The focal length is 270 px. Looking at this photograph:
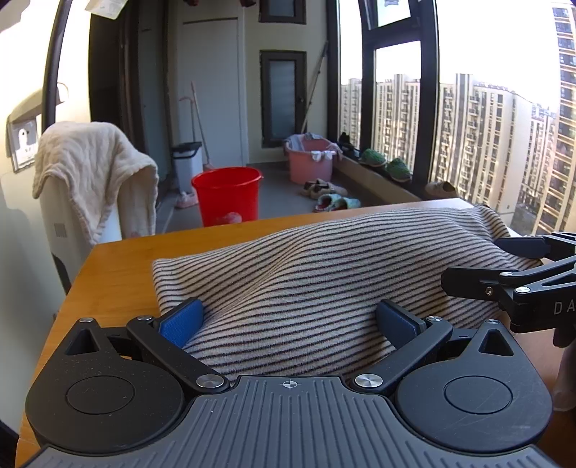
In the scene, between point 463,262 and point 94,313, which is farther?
point 94,313

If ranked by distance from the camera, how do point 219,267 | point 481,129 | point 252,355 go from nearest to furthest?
point 252,355 → point 219,267 → point 481,129

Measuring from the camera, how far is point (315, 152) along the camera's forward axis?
6.146 ft

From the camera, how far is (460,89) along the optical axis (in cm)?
96.5

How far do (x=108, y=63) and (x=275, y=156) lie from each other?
68.84 inches

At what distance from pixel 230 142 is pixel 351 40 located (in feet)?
4.781

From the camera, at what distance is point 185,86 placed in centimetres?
195.3

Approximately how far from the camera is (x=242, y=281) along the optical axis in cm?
14.2

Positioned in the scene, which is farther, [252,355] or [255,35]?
[255,35]

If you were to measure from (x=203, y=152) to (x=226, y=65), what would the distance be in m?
0.816

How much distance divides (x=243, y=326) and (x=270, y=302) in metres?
0.019

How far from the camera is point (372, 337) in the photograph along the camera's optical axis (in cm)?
12.8

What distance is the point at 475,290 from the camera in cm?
12.3

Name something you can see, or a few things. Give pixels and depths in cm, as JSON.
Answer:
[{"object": "cream towel", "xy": [94, 173], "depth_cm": 28.5}]

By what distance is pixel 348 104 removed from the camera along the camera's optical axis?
2.162m

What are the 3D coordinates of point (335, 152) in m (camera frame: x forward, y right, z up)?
(1.953, 0.356, 0.652)

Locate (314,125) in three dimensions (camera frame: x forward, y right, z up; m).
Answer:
(2.439, 0.256, 1.087)

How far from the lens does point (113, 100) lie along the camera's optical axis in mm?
1145
